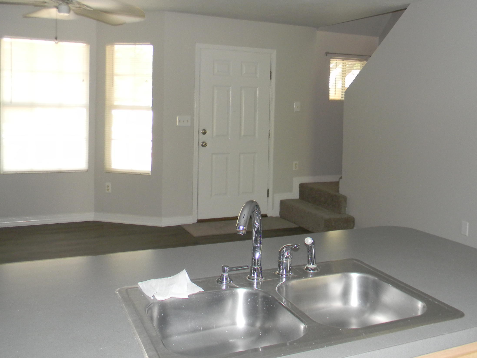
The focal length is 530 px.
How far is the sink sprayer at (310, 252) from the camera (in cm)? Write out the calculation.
Opposite edges: (306, 237), (312, 272)
True size ≈ 11.7 cm
Apparent size = sqrt((312 - 306)^2 + (272 - 237)^2) = 36 px
Depth = focal length * true size / apparent size = 530 * 11.7 / 36 = 172.2 cm
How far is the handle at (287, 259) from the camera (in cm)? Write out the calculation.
Opposite edges: (291, 244), (282, 275)
True size ≈ 10.6 cm
Apparent size = sqrt((291 - 282)^2 + (275 - 244)^2) = 32 px
Depth = focal length * true size / apparent size = 530 * 10.6 / 32 = 175.6 cm
